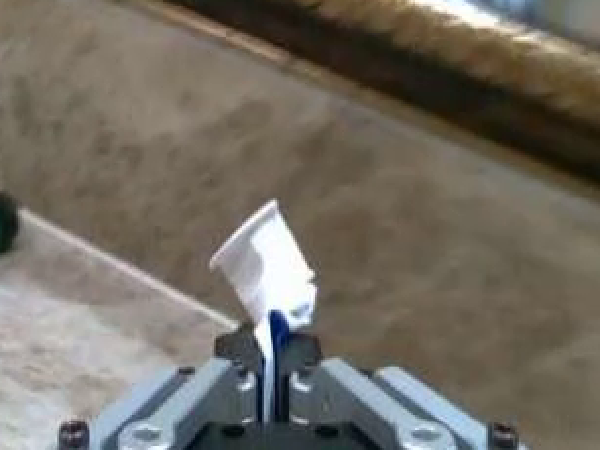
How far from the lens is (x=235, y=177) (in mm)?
377

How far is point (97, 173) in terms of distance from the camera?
1.302 ft

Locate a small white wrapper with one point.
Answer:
(266, 260)

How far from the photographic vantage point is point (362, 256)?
371 millimetres

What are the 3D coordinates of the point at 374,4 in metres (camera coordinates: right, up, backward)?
(0.037, 0.083, -0.320)

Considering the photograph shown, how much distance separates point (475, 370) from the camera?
14.66 inches

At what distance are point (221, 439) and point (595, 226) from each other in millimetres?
259

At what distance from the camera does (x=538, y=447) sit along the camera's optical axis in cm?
37.5

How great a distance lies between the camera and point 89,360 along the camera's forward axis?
0.339 metres

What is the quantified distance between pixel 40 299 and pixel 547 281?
0.278 m

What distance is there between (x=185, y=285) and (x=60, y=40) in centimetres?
13.9

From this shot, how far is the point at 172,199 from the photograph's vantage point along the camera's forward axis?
0.389 metres

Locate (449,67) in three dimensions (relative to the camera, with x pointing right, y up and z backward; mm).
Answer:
(74, 59, -325)

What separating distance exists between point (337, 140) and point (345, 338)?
8.9 cm

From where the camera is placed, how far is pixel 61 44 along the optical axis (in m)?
0.380
